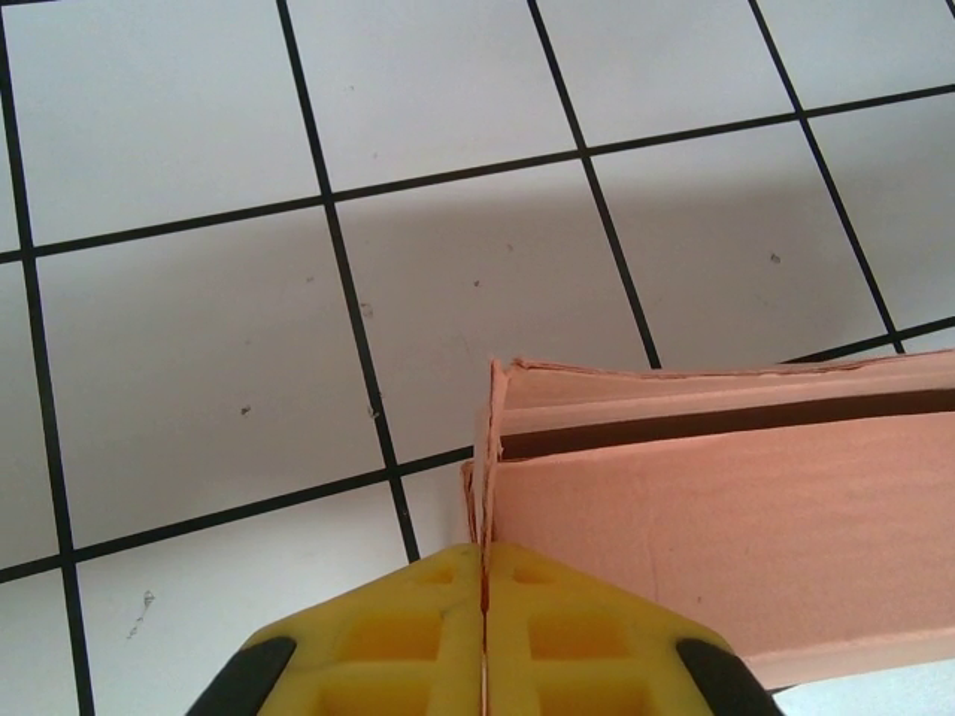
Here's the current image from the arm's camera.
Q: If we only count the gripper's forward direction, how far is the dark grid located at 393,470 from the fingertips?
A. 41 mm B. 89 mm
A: B
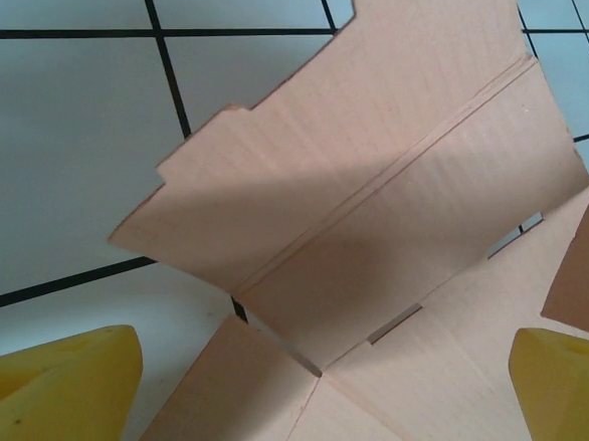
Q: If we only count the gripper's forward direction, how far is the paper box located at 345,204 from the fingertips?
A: 17 mm
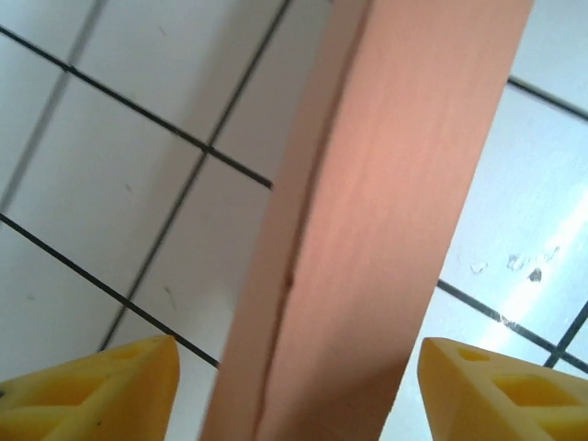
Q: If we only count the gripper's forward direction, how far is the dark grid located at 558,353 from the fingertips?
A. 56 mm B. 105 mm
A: A
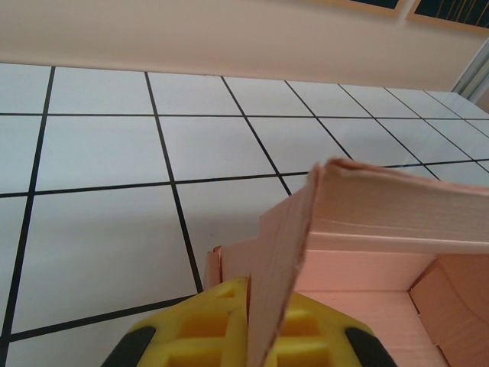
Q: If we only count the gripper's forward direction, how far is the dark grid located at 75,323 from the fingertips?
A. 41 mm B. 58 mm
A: A
